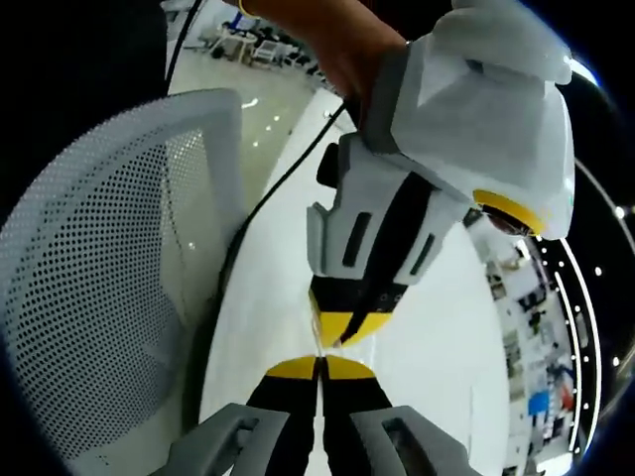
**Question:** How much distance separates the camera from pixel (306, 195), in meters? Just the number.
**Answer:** 0.350

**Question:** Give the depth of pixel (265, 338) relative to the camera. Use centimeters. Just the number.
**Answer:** 19.2

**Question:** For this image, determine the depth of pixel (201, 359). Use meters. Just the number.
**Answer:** 0.159

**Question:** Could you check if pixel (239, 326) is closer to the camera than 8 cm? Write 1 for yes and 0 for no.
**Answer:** 0

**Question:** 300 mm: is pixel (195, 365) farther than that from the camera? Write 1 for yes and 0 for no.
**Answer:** 0

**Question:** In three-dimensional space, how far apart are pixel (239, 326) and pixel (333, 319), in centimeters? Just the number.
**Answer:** 11.0

